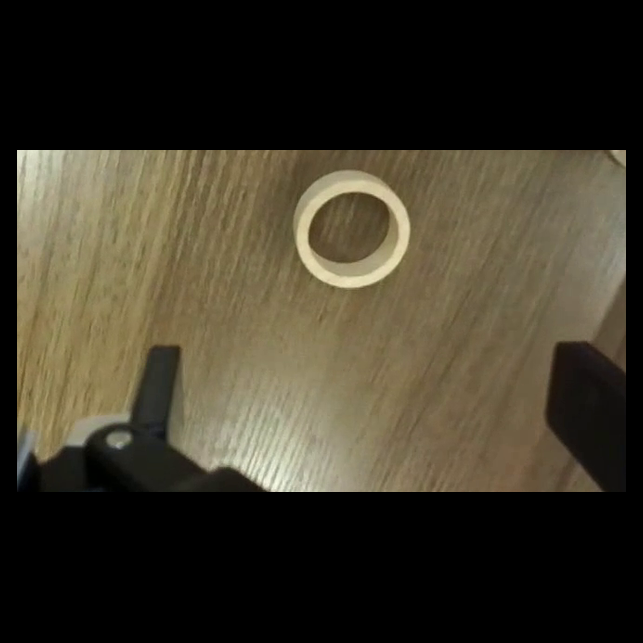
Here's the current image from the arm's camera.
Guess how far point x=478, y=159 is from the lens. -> 24.9 centimeters.
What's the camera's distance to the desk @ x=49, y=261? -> 24.8 centimeters.
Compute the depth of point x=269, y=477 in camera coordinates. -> 30.2 centimeters.
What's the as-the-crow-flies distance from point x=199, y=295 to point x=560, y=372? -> 14.4 centimeters.
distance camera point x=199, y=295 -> 26.1 centimeters.
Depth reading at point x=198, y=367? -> 27.5 centimeters.
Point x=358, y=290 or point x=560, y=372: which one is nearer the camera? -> Point x=560, y=372.
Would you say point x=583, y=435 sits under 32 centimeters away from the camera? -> Yes.
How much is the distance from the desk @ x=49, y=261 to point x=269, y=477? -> 13.3 centimeters.
